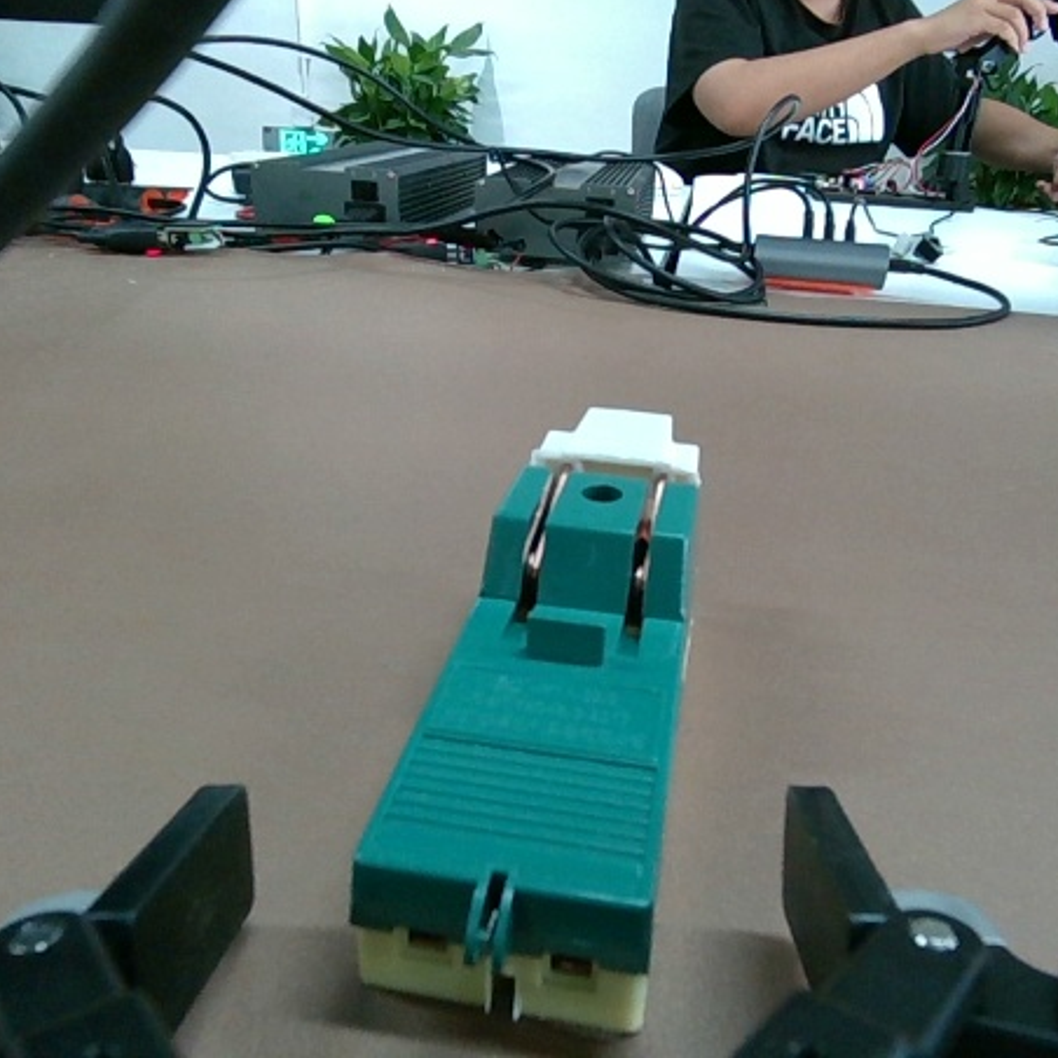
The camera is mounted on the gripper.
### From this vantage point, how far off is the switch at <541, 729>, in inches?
6.0 in or so.

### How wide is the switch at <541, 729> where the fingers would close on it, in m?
It's about 0.043 m across.

